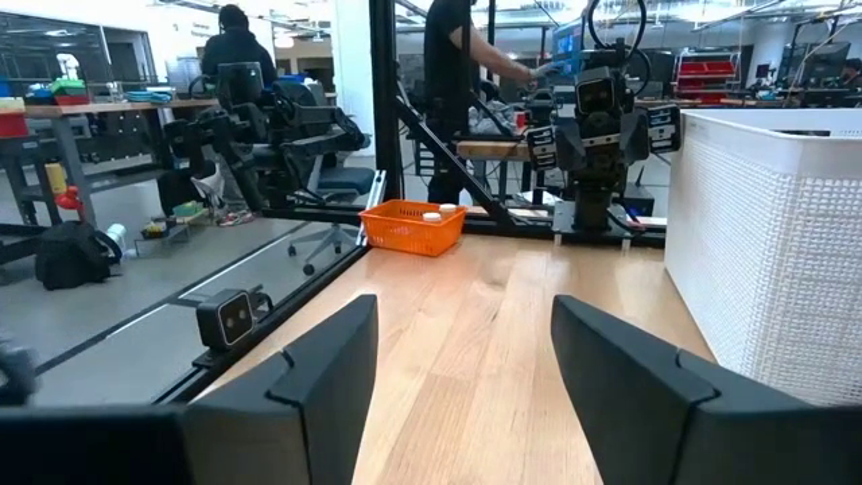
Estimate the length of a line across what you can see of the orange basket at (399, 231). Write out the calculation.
Real span ≈ 15.6 cm
Edge pixels: (364, 222), (461, 232)
Span in the image = √((461 − 364)² + (232 − 222)²) = 98 px
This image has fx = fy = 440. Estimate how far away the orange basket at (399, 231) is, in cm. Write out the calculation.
Distance = focal length × real span / span in the image = 440 × 15.6 / 98 = 70.0 cm
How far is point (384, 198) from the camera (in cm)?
80.7
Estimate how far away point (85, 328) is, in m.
2.063
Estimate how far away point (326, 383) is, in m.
0.067
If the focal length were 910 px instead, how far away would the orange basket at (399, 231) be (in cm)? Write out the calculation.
Distance = focal length × real span / span in the image = 910 × 15.6 / 98 = 144.9 cm
